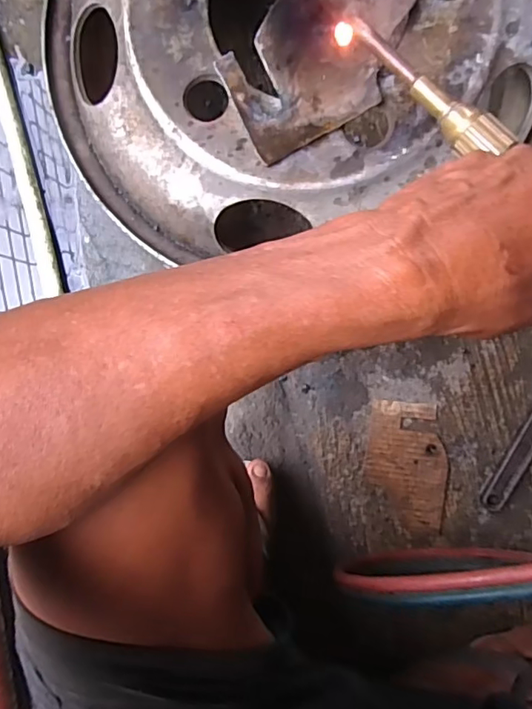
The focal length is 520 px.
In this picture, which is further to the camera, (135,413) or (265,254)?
(265,254)

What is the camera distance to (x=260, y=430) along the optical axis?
61.1 centimetres

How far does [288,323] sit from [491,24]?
34.4 cm

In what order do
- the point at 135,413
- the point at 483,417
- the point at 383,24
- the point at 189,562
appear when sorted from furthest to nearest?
1. the point at 483,417
2. the point at 383,24
3. the point at 189,562
4. the point at 135,413

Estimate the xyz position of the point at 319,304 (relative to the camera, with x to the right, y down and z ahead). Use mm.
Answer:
(19, -18, 188)

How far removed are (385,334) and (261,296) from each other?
4.9 cm

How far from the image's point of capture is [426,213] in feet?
0.680

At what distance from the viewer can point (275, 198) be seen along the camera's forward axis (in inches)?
15.72

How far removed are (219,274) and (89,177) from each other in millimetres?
299

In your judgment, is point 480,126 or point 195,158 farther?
point 195,158

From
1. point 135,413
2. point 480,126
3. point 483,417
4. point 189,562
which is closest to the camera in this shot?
point 135,413

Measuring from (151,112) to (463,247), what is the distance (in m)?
0.294

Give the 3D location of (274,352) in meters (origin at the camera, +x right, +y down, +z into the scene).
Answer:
(0.003, -0.001, 0.188)

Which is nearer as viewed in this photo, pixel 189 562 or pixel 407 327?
pixel 407 327

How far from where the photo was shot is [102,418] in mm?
175

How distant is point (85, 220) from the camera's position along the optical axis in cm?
61.8

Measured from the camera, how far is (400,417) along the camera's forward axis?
0.615 metres

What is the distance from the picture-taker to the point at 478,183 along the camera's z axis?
0.728ft

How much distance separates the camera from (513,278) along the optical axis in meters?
0.209

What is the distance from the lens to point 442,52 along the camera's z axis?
1.289 feet

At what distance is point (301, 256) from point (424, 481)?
482 mm

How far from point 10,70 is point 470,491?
0.741 m

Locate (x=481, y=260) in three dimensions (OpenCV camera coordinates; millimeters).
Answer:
(81, -35, 203)
